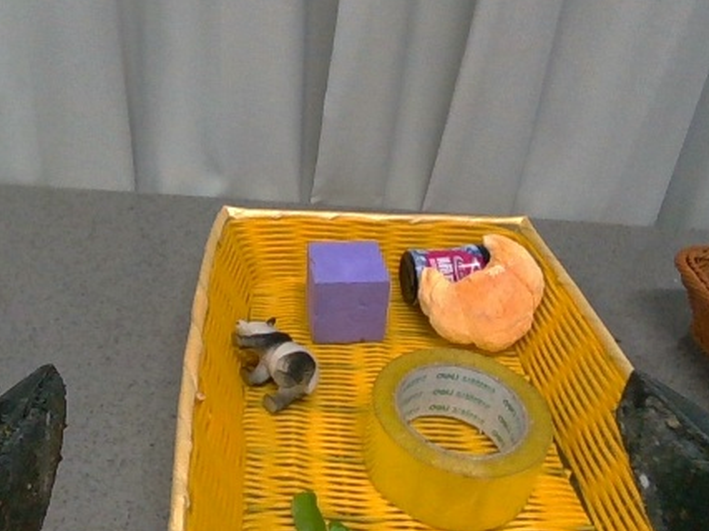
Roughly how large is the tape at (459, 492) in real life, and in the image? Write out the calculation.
Physical size ≈ 9.9 cm
Edges: (372, 409), (538, 471)
Apparent size = sqrt((538 - 372)^2 + (471 - 409)^2) = 177 px
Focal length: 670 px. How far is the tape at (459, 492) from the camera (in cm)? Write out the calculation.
Distance from the camera = focal length * physical size / apparent size = 670 * 9.9 / 177 = 37.5 cm
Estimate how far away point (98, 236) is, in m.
0.662
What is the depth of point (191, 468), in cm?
34.0
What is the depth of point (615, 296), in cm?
61.6
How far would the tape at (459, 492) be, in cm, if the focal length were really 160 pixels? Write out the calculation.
Distance from the camera = focal length * physical size / apparent size = 160 * 9.9 / 177 = 8.9 cm
